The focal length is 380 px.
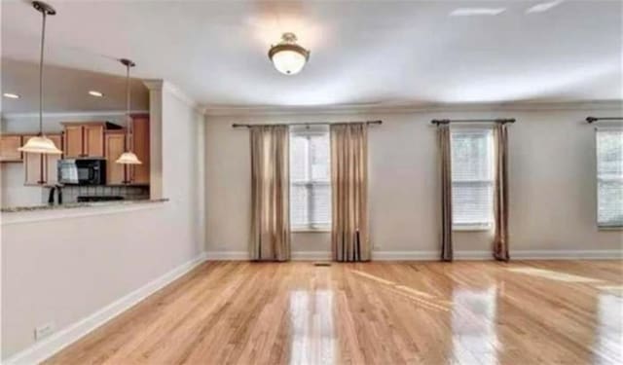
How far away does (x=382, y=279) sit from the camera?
16.7ft

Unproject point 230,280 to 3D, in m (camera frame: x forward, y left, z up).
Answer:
(5.12, 1.10, -1.33)

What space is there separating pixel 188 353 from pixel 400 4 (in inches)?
121

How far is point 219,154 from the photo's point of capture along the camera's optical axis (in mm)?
6648

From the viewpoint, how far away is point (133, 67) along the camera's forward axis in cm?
426

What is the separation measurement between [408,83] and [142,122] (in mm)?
3968

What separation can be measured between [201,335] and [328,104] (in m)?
4.17

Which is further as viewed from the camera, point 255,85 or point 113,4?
point 255,85

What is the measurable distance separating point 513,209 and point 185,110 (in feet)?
18.4

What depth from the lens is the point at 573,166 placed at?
638 cm

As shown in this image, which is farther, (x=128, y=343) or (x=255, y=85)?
(x=255, y=85)

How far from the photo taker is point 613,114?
20.9 ft

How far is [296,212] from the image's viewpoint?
6586 millimetres

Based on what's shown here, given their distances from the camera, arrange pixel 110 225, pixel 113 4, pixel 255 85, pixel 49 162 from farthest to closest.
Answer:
pixel 49 162 → pixel 255 85 → pixel 110 225 → pixel 113 4

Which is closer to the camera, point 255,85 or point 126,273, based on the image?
point 126,273

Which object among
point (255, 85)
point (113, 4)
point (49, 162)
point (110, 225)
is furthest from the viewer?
point (49, 162)

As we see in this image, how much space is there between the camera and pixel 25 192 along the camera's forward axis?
6629mm

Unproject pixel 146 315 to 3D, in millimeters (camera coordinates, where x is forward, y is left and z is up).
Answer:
(3709, 1619, -1308)

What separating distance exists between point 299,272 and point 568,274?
3.77 meters

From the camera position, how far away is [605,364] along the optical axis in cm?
265

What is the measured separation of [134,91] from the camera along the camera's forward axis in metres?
5.29

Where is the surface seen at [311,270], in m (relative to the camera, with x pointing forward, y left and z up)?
(5.76, -0.01, -1.33)

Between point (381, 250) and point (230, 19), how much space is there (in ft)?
15.2
